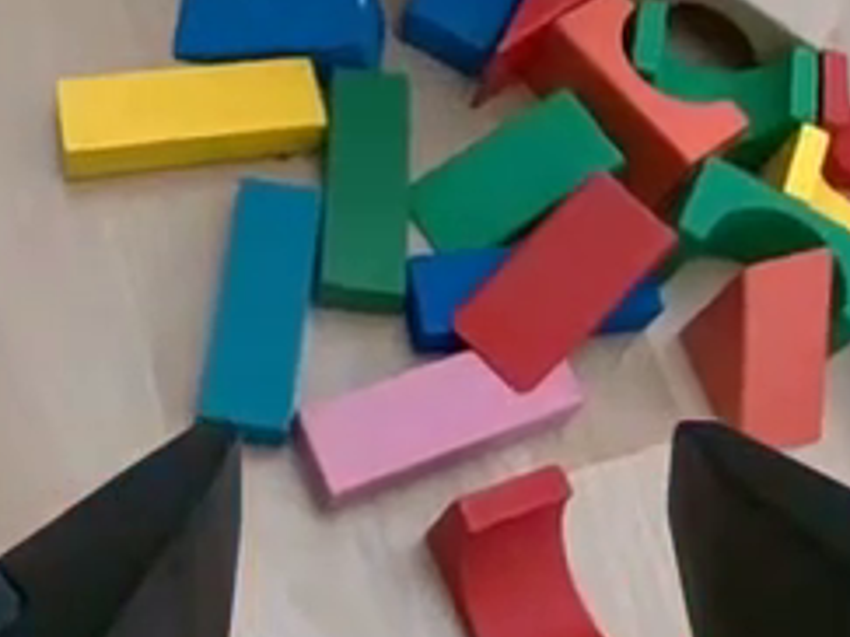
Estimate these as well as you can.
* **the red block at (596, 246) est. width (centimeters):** 3
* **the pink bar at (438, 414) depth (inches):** 12
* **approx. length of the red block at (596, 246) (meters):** 0.06
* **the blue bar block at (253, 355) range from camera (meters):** 0.29
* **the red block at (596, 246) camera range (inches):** 12
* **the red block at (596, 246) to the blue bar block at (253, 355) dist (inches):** 4
